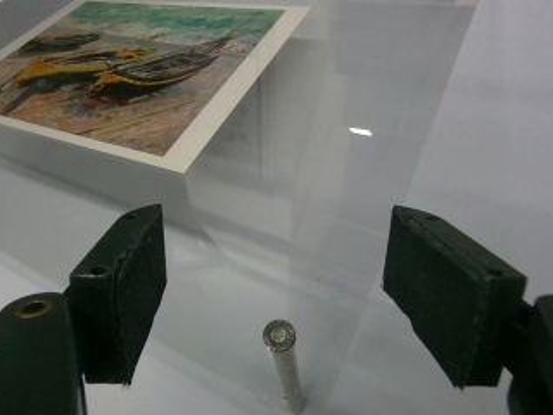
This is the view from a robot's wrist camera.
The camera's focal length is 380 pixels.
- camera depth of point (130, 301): 7 centimetres
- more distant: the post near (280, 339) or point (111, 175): Point (111, 175)
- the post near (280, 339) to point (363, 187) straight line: 10 centimetres
